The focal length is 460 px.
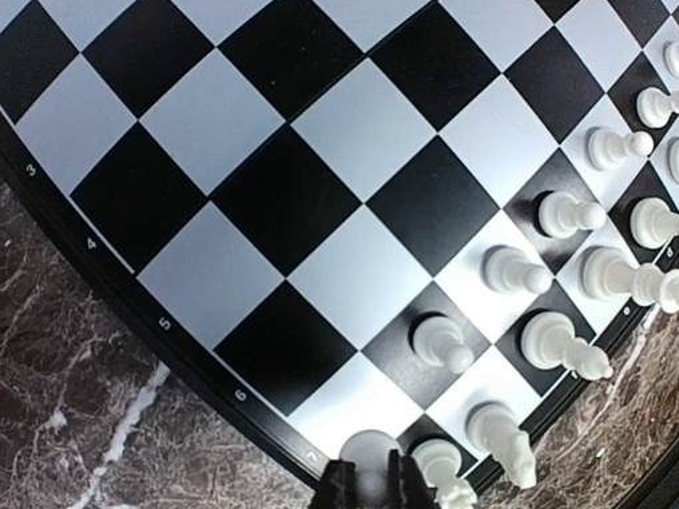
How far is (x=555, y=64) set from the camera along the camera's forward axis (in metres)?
0.137

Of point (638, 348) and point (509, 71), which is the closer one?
point (509, 71)

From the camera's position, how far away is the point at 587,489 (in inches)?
7.00

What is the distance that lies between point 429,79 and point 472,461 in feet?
0.427

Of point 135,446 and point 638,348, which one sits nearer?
point 135,446

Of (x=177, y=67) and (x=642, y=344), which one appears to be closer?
(x=177, y=67)

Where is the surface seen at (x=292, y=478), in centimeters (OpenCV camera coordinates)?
(-1.8, 8.4, 15.8)

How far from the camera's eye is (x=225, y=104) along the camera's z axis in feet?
0.412

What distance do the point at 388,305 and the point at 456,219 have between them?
0.110 ft

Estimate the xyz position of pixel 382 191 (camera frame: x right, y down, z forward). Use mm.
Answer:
(13, -18, 134)

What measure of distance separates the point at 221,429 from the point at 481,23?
165 millimetres

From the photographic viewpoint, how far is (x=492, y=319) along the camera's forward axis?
0.468 ft

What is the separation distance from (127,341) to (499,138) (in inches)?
5.55

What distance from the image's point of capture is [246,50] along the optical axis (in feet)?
0.408

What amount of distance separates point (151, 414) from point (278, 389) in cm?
5.3

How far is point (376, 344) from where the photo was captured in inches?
5.46

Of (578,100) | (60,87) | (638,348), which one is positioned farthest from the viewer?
(638,348)

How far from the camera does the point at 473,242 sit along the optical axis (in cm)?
13.9

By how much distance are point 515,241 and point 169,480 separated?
15.2cm

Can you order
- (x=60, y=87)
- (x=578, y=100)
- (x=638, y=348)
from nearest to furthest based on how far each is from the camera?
1. (x=60, y=87)
2. (x=578, y=100)
3. (x=638, y=348)

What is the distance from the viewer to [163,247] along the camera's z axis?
0.420ft

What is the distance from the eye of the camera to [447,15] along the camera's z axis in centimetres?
13.0

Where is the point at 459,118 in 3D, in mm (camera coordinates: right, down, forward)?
(37, -42, 134)
